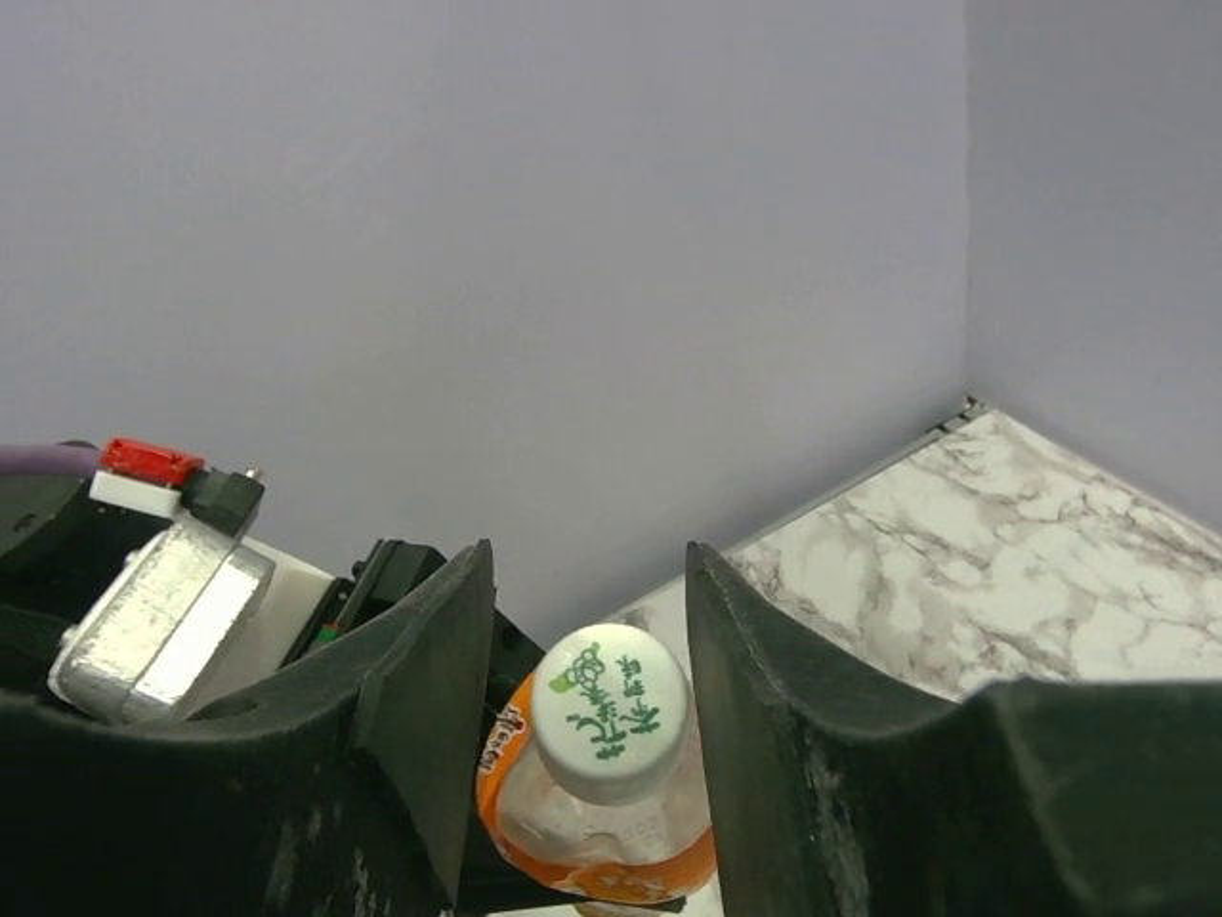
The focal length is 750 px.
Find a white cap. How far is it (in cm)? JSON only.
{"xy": [608, 698], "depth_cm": 12.8}
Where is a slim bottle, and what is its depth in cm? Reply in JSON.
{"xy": [592, 797], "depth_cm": 12.9}
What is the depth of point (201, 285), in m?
0.505
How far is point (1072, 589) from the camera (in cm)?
66.7
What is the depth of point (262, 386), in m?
0.557
